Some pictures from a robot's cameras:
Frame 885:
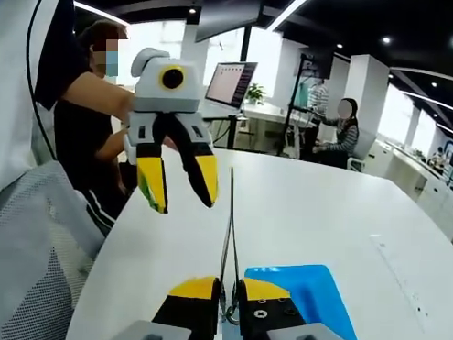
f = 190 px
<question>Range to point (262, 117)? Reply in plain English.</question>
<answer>The estimated depth of point (262, 117) from the camera is 2.111m.</answer>
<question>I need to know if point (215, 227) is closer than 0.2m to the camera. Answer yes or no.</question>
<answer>No.</answer>
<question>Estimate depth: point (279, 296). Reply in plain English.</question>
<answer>The z-distance from the camera to point (279, 296) is 0.077m.</answer>
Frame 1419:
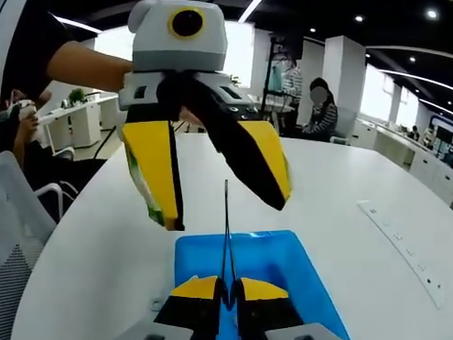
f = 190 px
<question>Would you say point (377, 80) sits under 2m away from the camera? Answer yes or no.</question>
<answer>No.</answer>
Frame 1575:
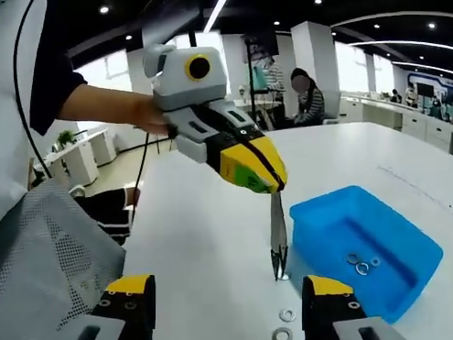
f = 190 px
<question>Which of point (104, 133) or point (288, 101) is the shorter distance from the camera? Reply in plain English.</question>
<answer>When point (104, 133) and point (288, 101) are compared by distance to the camera, the closer is point (104, 133).</answer>
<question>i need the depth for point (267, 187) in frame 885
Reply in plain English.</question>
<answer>Relative to the camera, point (267, 187) in frame 885 sits at a depth of 0.516m.</answer>
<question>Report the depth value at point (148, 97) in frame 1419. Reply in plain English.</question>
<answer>The distance between the lens and point (148, 97) in frame 1419 is 0.102m.</answer>
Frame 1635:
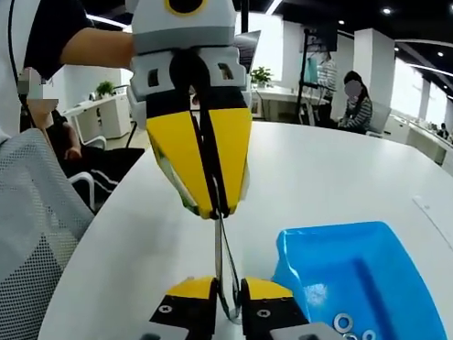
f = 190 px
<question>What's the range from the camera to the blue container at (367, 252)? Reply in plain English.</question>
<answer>The camera is separated from the blue container at (367, 252) by 0.145m.</answer>
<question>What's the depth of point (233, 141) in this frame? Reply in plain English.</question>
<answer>Point (233, 141) has a depth from the camera of 0.082m.</answer>
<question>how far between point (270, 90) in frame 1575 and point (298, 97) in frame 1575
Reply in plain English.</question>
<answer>The distance of point (270, 90) in frame 1575 from point (298, 97) in frame 1575 is about 0.575m.</answer>
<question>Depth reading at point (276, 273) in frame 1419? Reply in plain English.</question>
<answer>The estimated depth of point (276, 273) in frame 1419 from the camera is 0.187m.</answer>
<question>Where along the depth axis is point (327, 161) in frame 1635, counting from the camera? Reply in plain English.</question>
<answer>Point (327, 161) in frame 1635 sits 0.387m from the camera.</answer>
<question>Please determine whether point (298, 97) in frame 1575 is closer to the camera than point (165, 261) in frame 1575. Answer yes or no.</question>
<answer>No.</answer>
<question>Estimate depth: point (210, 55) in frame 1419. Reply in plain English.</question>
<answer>The range from the camera to point (210, 55) in frame 1419 is 0.138m.</answer>
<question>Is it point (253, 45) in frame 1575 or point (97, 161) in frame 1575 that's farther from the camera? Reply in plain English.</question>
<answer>Comparing point (97, 161) in frame 1575 and point (253, 45) in frame 1575, the more distant object is point (97, 161) in frame 1575.</answer>
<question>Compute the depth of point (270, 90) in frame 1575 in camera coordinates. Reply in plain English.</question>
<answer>Point (270, 90) in frame 1575 has a depth from the camera of 1.790m.</answer>
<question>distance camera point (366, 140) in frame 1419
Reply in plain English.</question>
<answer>The range from the camera to point (366, 140) in frame 1419 is 2.482m.</answer>
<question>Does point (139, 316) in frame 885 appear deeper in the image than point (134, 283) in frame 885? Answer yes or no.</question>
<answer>No.</answer>
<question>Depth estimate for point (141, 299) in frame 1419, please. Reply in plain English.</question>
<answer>Point (141, 299) in frame 1419 sits 0.148m from the camera.</answer>
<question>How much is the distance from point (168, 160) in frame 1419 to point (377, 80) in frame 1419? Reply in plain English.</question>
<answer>A string stretched from point (168, 160) in frame 1419 to point (377, 80) in frame 1419 would measure 5.951m.</answer>
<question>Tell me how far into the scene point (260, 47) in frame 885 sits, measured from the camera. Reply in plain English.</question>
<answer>Along the camera's viewing axis, point (260, 47) in frame 885 is 3.681m out.</answer>
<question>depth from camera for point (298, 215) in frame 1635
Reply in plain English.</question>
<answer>The scene depth at point (298, 215) in frame 1635 is 0.232m.</answer>
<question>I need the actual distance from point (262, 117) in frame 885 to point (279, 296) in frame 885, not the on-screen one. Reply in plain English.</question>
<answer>The segment joining point (262, 117) in frame 885 and point (279, 296) in frame 885 has a length of 2.172m.</answer>
